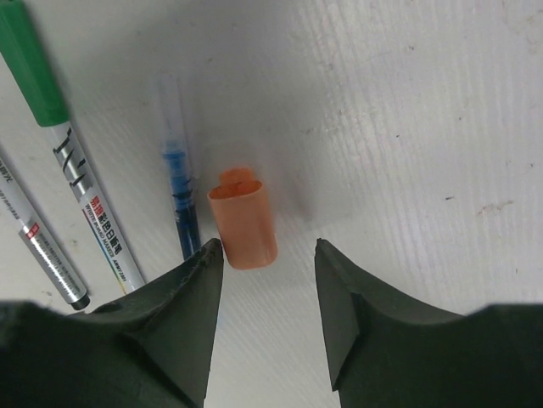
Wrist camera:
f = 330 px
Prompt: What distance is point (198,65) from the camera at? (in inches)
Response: 4.8

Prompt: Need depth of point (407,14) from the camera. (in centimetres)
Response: 11.4

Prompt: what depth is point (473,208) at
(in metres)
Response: 0.156

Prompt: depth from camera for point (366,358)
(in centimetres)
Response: 6.9

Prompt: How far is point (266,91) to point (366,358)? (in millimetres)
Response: 98

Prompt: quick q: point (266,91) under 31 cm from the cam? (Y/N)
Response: Y

